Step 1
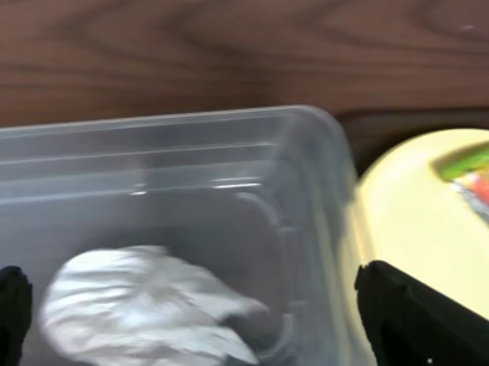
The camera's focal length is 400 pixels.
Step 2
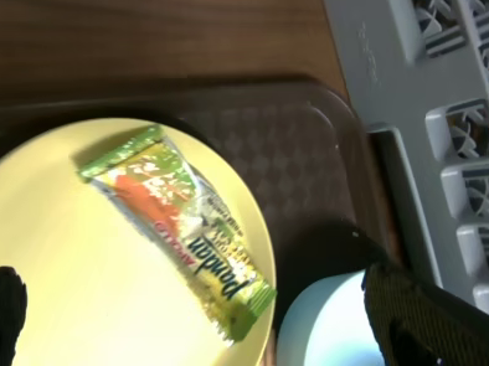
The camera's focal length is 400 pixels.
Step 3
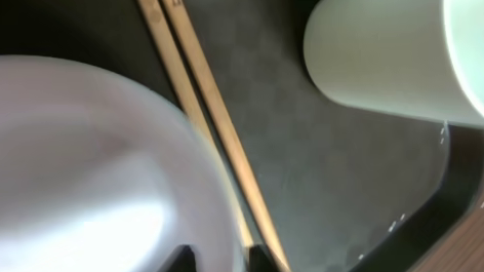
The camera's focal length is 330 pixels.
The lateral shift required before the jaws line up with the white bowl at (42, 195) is 68 millimeters left.
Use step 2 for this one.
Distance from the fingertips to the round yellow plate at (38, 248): 151 millimeters.
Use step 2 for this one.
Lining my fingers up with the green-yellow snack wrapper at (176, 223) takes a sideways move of 8 millimeters left.
